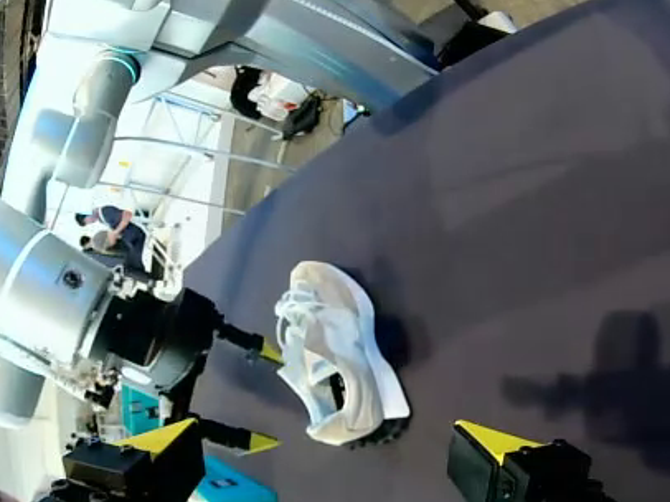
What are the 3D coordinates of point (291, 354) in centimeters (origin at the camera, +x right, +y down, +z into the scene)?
(-5.4, 12.6, 41.4)

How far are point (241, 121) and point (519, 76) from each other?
3475 mm

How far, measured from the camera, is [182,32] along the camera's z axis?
492 mm

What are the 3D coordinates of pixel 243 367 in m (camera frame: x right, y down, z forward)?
(-0.208, 0.260, 0.738)

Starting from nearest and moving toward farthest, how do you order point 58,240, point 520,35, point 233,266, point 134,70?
point 58,240
point 520,35
point 134,70
point 233,266

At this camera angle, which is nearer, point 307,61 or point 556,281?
point 556,281

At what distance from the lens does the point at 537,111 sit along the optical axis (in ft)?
1.124

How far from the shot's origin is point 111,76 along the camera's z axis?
1.720ft

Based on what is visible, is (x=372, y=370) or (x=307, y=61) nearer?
(x=372, y=370)

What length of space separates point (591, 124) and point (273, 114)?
2527mm

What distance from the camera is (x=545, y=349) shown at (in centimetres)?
29.0

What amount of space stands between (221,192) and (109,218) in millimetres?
1256

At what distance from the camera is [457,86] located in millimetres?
440

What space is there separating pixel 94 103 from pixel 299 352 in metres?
0.575

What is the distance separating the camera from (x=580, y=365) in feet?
0.845

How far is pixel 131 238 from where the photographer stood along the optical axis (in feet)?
10.742

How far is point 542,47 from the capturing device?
341 millimetres

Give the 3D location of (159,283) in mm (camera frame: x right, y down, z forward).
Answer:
(-1990, 321, 3598)

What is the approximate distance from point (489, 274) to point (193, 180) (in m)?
3.897

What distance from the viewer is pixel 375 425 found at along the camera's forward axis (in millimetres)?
369

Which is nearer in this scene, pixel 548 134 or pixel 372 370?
pixel 548 134

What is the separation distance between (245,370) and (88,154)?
0.555 m

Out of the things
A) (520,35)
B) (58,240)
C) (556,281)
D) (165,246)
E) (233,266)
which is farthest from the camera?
(165,246)
